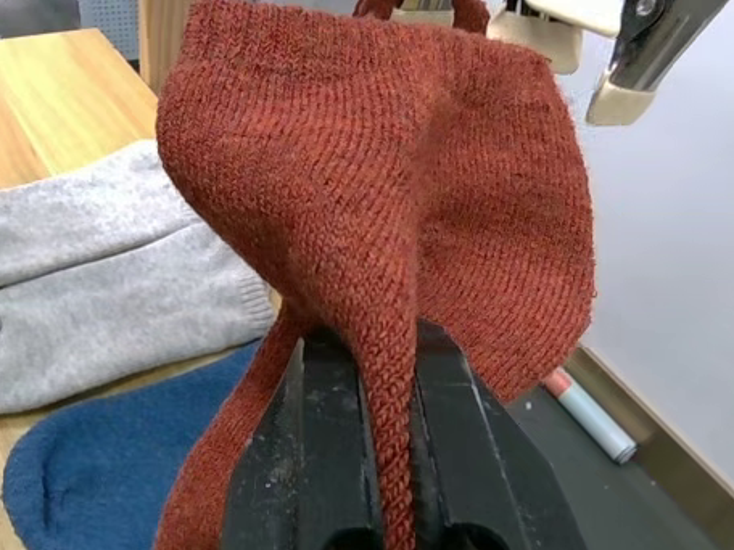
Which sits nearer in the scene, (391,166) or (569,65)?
(391,166)

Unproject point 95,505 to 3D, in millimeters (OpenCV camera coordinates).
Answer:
(-109, 93, 244)

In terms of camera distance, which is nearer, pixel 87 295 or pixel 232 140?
pixel 232 140

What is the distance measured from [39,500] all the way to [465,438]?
8.82 inches

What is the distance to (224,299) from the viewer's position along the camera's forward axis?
336mm

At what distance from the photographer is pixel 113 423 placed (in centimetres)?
27.1

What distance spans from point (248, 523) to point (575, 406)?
1.25 m

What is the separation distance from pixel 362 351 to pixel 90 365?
25.1cm

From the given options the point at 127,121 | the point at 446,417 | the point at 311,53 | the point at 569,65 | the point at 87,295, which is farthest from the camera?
the point at 127,121

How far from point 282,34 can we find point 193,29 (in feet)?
0.04

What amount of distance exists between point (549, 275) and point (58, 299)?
276 mm

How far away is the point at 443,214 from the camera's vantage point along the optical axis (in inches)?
4.35

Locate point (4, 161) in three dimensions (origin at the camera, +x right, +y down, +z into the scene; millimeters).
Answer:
(-239, -75, 392)

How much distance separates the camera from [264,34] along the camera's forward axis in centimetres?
9.6

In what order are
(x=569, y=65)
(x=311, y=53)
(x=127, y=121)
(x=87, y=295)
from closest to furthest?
(x=311, y=53) → (x=569, y=65) → (x=87, y=295) → (x=127, y=121)

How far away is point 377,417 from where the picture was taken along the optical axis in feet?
0.23

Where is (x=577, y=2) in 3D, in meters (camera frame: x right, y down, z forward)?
(0.042, -0.055, 0.128)

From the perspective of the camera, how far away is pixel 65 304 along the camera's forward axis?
1.017 ft

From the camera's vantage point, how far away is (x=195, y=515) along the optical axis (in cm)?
10.3

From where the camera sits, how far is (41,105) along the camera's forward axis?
1.458 ft

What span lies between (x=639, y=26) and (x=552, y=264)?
0.10 meters

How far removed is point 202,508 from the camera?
103mm

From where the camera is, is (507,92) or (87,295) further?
(87,295)
